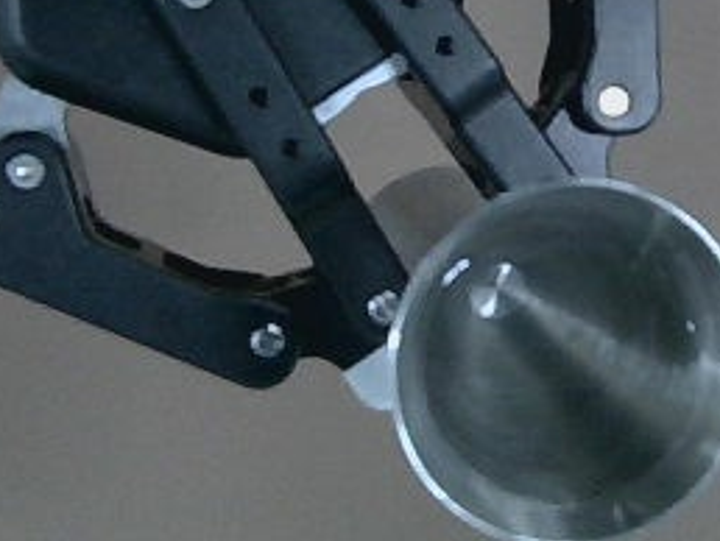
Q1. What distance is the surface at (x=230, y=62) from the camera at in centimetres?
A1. 20 cm

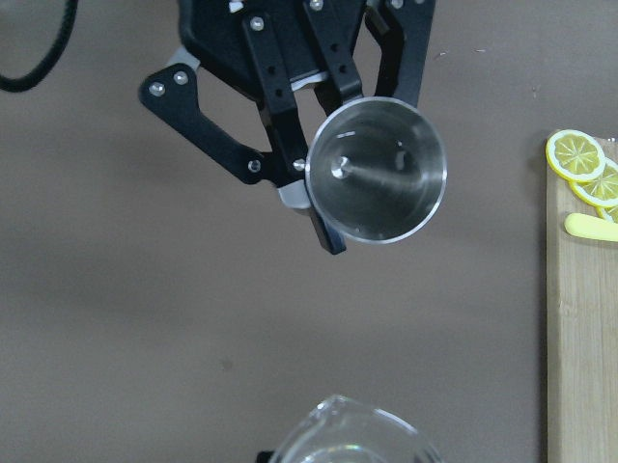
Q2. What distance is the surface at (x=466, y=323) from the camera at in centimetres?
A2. 40 cm

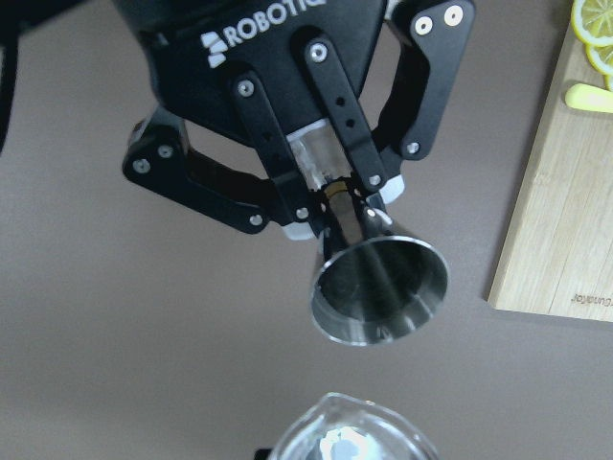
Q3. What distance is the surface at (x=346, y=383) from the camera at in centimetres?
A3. 50 cm

